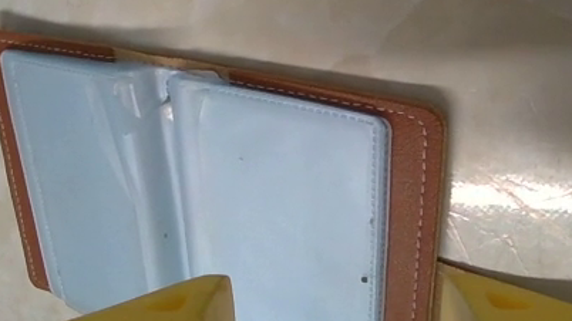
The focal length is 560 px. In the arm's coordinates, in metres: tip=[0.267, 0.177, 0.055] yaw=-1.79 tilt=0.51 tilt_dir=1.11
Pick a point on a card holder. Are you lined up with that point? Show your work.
Card holder: pixel (278, 212)
Going straight down, the gripper lands at: (426, 189)
Gap right in the image ≈ -0.039 m
Gap up in the image ≈ -0.015 m
Image right, in the arm's axes = (cos(yaw), sin(yaw)) = (cos(-1.79), sin(-1.79)) = (-0.217, -0.976)
Image up, in the arm's axes = (-sin(yaw), cos(yaw)) = (0.976, -0.217)
Move = gap right × image right + gap up × image up = -0.039 × (-0.217, -0.976) + (-0.015) × (0.976, -0.217) = (-0.006, 0.041) m
New position = tip + move = (0.267, 0.177) + (-0.006, 0.041) = (0.261, 0.218) m
Distance to move = √((-0.006)² + 0.041²) = 0.041 m
Lined up (within 0.02 m)? 0.041 ≥ 0.02, so no
